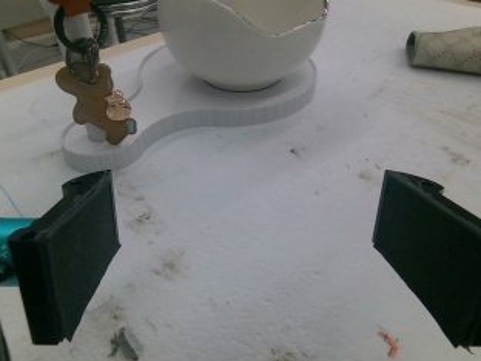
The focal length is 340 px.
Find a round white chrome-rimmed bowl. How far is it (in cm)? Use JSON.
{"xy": [239, 42], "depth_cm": 23.2}
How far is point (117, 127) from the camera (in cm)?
22.2
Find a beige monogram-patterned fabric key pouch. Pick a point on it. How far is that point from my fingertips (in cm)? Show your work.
Where the fingertips would meet: pixel (244, 207), depth ≈ 11.4 cm
Beige monogram-patterned fabric key pouch: pixel (478, 50), depth ≈ 32.4 cm
Ahead = object depth - fingertip depth = 32.4 - 11.4 = 21.0 cm
Right of the fingertips ≈ 24.7 cm
Down from the fingertips ≈ -13.9 cm
Total distance = sqrt(ahead^2 + right^2 + down^2) = sqrt(21.0^2 + 24.7^2 + (-13.9)^2) = 35.3 cm
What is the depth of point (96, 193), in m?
0.089
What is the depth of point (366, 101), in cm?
30.5
